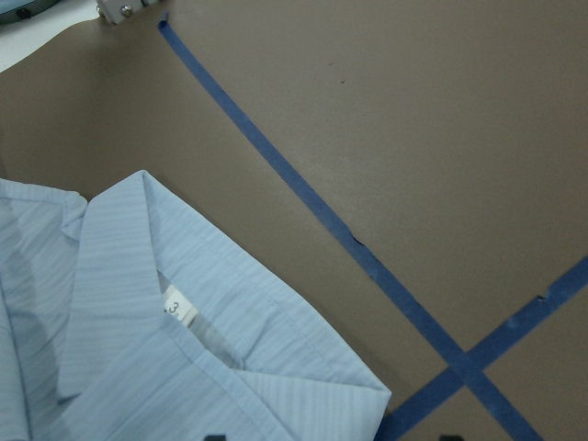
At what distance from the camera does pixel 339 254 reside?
0.233 meters

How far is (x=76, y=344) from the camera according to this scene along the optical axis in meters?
0.230

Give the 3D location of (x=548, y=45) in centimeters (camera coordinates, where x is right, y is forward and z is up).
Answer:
(17.1, 28.6, 11.7)

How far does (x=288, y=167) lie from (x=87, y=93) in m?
0.186

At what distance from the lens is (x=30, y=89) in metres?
0.350

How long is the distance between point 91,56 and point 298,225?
0.251 metres

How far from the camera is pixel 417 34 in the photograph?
0.311 m

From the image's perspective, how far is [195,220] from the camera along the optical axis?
257mm

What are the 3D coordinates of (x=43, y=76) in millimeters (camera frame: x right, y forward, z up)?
(-211, 355, 119)

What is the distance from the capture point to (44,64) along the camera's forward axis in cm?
36.3

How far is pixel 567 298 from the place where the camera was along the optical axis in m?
0.201

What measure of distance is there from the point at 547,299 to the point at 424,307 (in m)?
0.058

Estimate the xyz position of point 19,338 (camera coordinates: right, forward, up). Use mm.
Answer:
(-155, 238, -67)

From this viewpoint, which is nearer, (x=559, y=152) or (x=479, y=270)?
(x=479, y=270)

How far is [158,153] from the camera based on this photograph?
0.291 metres

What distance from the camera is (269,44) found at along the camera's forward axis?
0.330 meters

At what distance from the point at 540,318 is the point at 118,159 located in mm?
271

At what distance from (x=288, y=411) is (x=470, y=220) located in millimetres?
136

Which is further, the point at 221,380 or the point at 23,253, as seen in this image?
the point at 23,253

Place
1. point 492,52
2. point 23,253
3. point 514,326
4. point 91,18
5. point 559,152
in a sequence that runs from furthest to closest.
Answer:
point 91,18, point 492,52, point 23,253, point 559,152, point 514,326

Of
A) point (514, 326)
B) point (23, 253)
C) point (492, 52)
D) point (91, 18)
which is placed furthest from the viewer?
point (91, 18)

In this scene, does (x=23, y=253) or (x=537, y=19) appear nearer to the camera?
(x=23, y=253)

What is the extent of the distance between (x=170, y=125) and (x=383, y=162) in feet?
0.502
